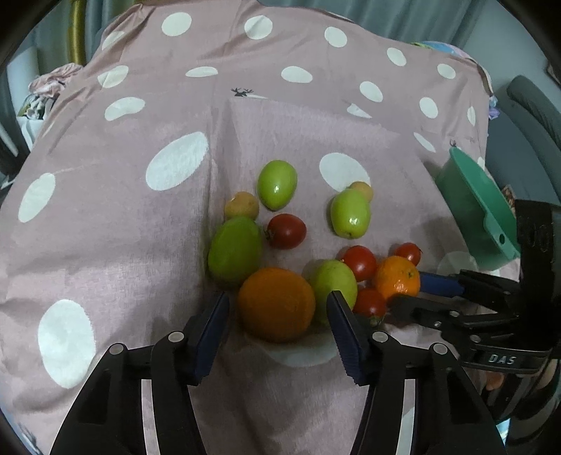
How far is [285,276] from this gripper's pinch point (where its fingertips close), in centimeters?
1.8

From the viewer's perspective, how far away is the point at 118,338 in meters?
0.100

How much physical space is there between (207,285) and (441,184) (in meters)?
0.310

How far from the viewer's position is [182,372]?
0.059 metres

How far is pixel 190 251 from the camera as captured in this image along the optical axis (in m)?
0.125

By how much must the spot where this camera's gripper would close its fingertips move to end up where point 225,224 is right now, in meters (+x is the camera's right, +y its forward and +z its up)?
(-0.035, 0.010, 0.044)

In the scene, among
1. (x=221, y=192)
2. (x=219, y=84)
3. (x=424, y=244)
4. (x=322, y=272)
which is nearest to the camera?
(x=322, y=272)

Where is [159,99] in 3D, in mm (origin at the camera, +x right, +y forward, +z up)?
(-186, 246, 218)

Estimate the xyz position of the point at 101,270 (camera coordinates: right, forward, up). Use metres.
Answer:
(-0.128, 0.116, -0.023)

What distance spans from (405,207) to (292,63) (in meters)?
0.409

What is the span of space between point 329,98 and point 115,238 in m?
0.413

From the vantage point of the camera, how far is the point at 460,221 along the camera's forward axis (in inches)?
7.67

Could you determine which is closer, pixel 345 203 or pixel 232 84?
pixel 345 203

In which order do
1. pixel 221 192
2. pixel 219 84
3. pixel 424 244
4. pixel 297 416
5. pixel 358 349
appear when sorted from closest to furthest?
pixel 358 349
pixel 297 416
pixel 221 192
pixel 424 244
pixel 219 84

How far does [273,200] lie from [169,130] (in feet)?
0.494

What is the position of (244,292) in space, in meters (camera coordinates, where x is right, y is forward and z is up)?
(-0.018, 0.114, -0.029)

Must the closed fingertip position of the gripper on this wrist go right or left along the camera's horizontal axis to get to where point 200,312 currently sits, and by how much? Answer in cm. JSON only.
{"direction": "left", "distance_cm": 4.4}

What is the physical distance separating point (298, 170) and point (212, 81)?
0.274 m

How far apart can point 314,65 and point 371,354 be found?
55.1 centimetres

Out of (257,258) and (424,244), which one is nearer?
(257,258)

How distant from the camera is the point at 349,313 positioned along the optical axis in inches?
3.64

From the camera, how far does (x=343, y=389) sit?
10.1 centimetres

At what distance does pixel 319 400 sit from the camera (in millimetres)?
96

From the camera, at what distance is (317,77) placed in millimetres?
379

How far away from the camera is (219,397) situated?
9.0 cm

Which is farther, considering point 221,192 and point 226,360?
point 221,192

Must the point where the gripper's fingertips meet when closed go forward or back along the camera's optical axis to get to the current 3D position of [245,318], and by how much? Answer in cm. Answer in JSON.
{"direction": "back", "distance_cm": 2.2}
